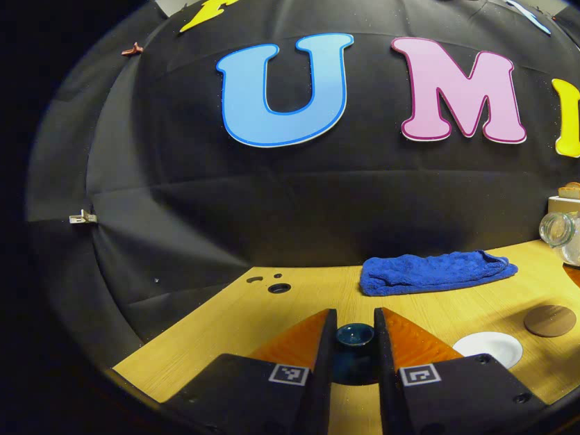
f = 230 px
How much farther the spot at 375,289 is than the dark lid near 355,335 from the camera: 12 inches.
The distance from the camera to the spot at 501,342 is 6 inches.
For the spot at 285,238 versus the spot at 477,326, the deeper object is the spot at 285,238.
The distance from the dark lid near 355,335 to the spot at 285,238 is 18 inches.
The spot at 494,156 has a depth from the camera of 14 inches.
